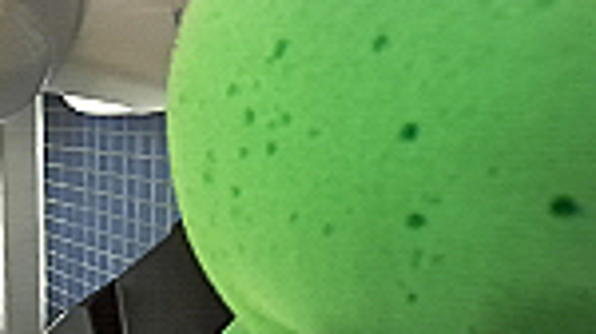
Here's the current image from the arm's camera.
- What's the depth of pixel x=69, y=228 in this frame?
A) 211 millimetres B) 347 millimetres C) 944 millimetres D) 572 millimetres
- C) 944 millimetres
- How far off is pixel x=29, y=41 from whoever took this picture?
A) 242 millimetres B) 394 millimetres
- B) 394 millimetres
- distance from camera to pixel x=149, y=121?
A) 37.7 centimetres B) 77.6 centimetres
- B) 77.6 centimetres
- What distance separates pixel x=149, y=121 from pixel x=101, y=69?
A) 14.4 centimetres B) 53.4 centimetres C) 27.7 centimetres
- C) 27.7 centimetres
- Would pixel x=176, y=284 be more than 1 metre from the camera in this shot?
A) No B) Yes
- A) No
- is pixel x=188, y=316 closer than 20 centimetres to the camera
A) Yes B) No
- B) No
